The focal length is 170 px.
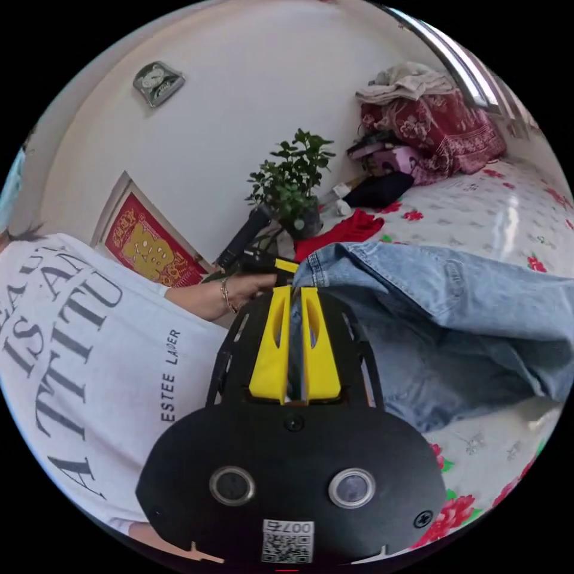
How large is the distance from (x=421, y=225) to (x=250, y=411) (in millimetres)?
653

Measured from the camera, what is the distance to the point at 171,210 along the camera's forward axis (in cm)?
82.4

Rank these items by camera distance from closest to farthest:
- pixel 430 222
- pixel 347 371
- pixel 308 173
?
pixel 347 371 → pixel 430 222 → pixel 308 173

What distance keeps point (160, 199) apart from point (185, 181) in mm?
191

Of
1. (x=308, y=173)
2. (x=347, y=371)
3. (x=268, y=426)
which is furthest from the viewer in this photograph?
(x=308, y=173)

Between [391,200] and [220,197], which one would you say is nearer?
[391,200]

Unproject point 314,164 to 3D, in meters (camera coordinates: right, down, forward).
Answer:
(0.108, -0.479, 0.555)

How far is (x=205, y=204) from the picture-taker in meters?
0.874

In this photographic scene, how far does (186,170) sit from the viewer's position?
722 millimetres

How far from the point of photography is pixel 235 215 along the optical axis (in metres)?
0.960

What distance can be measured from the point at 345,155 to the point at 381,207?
1.792 ft

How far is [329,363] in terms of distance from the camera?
6.7 cm

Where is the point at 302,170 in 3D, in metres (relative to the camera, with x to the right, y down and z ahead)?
(0.064, -0.475, 0.592)

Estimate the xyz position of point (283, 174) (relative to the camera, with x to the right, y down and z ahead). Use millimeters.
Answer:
(-14, -479, 624)

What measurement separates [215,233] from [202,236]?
8.7 centimetres

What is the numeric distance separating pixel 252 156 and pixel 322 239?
25.80 inches

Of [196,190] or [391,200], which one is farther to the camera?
[196,190]

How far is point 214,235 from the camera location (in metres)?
1.002

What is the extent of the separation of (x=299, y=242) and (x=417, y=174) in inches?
28.71

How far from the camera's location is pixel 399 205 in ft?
1.890

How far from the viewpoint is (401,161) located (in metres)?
0.578

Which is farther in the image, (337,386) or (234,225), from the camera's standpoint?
(234,225)

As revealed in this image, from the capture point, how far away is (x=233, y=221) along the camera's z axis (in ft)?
3.218
